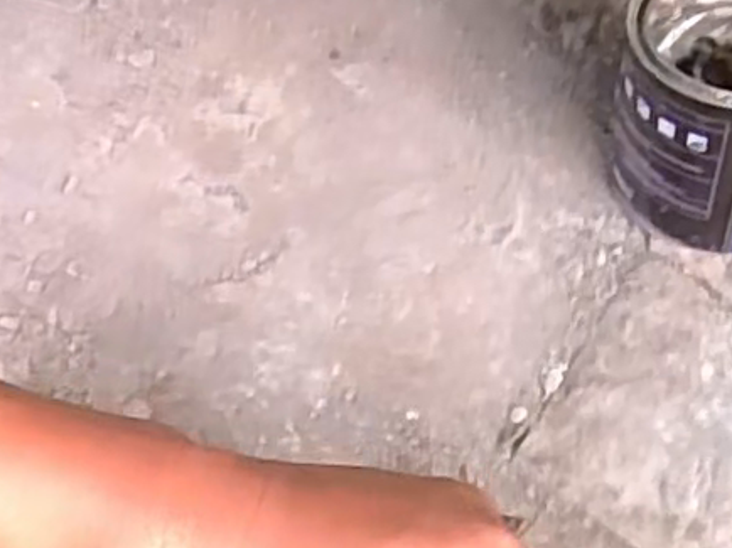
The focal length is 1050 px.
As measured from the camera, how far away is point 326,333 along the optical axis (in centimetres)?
74.1

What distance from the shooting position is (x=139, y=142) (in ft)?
2.638

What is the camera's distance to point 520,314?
0.730 m

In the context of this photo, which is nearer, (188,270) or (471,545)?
(471,545)

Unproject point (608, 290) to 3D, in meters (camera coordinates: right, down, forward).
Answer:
(0.168, 0.011, 0.731)

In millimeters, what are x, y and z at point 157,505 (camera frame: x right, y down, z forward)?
(-50, 54, 261)

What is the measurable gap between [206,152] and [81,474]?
558 millimetres

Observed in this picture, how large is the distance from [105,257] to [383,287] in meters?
0.197

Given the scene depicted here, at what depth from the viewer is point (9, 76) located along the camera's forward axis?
82.7cm

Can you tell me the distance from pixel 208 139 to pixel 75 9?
0.567ft

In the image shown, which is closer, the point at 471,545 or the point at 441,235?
the point at 471,545

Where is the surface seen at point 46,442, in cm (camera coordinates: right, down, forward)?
(-7.7, 4.0, 26.3)

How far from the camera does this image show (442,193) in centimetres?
78.1

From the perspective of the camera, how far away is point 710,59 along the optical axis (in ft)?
2.475

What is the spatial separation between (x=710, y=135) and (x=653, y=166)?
0.061 metres

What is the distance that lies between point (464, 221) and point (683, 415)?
0.671 feet

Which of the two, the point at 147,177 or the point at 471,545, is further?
the point at 147,177

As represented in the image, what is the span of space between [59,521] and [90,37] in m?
0.657

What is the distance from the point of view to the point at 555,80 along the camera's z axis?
2.701 feet

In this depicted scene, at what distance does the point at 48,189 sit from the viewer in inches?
30.53

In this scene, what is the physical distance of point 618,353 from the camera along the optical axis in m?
0.703
